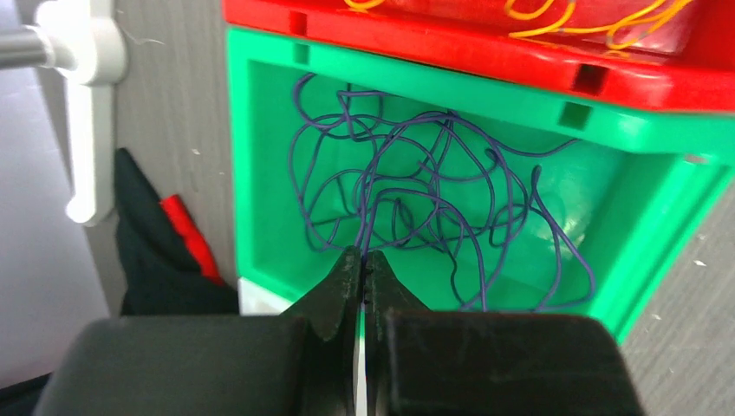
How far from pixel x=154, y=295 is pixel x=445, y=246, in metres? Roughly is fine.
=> 0.30 metres
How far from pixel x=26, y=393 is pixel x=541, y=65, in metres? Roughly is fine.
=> 0.55 metres
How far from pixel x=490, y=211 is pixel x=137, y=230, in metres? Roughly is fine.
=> 0.32 metres
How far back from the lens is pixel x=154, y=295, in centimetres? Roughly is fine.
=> 36 centimetres
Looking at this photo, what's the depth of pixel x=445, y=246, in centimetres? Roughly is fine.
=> 21 centimetres
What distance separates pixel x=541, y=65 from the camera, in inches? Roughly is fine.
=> 4 inches
